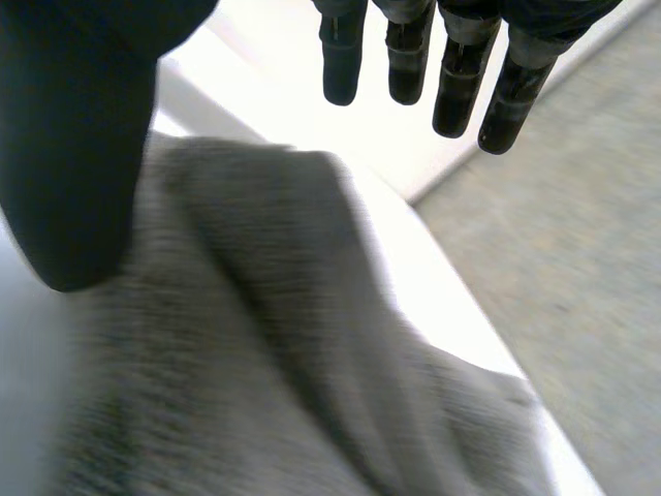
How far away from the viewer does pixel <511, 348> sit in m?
0.620
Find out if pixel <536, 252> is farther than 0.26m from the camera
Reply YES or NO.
YES
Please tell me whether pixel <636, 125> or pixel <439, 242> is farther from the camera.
pixel <439, 242>
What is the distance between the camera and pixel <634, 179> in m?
0.602
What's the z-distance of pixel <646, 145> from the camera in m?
0.612
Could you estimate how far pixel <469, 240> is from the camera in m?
0.752
